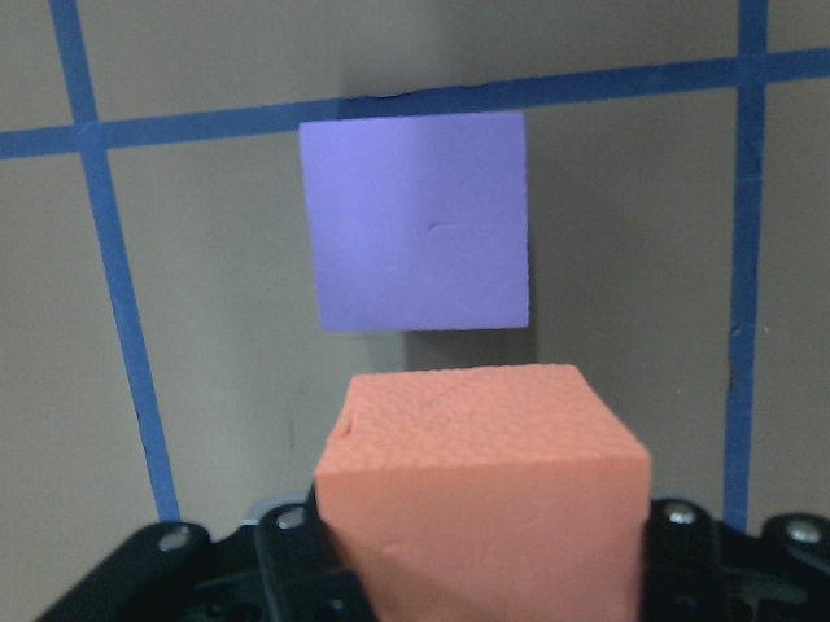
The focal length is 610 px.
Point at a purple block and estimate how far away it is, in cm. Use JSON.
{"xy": [416, 200], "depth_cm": 16.5}
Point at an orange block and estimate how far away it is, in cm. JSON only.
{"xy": [483, 493], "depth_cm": 10.6}
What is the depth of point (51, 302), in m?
0.241
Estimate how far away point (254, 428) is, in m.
0.251
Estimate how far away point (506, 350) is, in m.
0.239
